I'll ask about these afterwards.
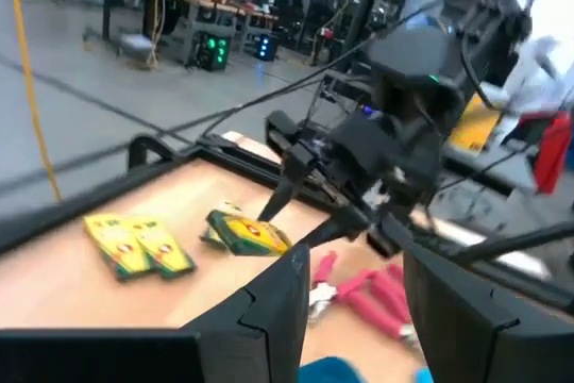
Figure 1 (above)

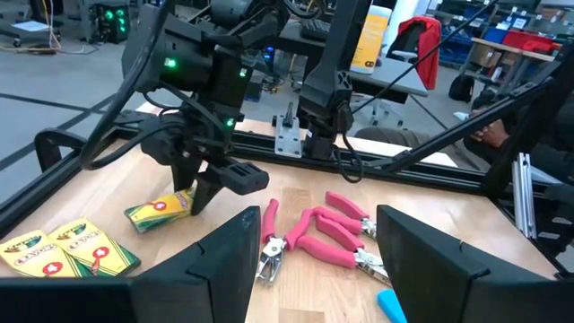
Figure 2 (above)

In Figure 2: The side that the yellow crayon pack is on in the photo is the left.
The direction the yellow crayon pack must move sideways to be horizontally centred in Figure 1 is right.
